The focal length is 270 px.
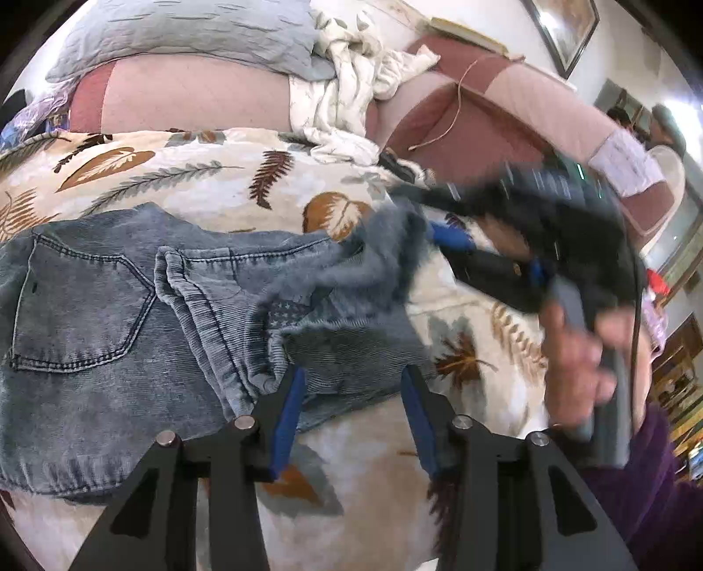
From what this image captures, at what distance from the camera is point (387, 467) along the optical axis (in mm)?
178

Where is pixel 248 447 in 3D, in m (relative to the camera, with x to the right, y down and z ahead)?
(-0.030, 0.043, 0.068)

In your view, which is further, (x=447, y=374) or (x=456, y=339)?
(x=456, y=339)

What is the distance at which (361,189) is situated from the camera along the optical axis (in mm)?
475

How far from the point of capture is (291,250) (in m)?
0.233

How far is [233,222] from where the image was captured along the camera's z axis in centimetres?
28.4

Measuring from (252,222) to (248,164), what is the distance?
0.164m

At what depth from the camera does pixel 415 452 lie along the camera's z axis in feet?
0.640

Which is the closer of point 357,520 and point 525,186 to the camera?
point 525,186

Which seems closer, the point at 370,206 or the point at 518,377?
the point at 518,377

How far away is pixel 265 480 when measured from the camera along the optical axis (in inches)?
2.53

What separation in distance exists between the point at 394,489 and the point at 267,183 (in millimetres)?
409

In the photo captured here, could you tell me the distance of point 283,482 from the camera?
0.471 feet

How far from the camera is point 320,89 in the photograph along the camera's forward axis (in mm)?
474

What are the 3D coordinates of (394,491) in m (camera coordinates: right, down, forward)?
(0.034, 0.144, 0.167)

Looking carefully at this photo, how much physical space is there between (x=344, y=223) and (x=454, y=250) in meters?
0.235

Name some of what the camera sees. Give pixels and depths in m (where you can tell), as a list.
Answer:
- grey quilt [189, 31]
- white crumpled cloth [346, 88]: 0.480 m
- leaf-print blanket [211, 185]: 0.309 m

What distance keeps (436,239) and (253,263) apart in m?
0.140
